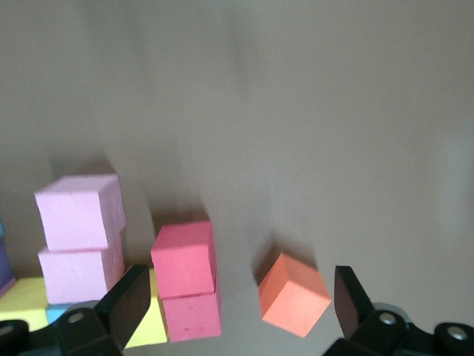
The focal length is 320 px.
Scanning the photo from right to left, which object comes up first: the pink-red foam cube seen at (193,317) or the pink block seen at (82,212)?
the pink-red foam cube

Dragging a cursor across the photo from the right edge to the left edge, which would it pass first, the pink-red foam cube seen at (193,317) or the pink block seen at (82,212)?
the pink-red foam cube

